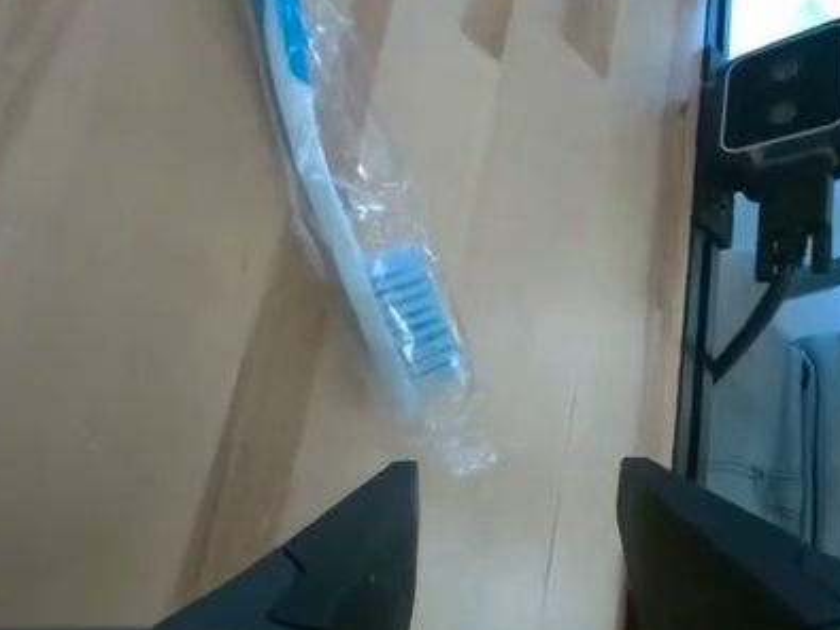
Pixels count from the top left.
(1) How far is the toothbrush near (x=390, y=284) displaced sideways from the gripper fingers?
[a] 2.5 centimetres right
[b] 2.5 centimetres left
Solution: [b] 2.5 centimetres left
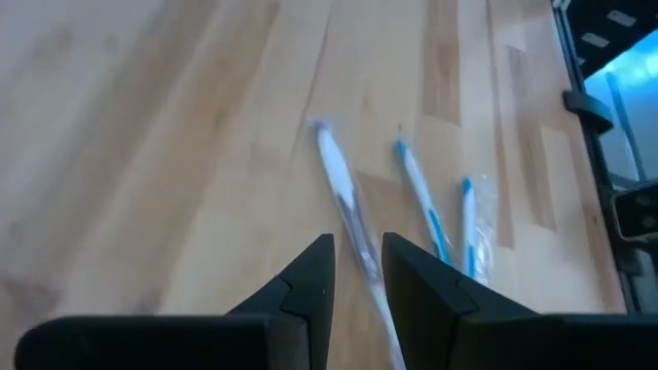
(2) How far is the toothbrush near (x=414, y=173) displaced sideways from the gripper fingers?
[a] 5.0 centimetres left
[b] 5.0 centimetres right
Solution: [b] 5.0 centimetres right
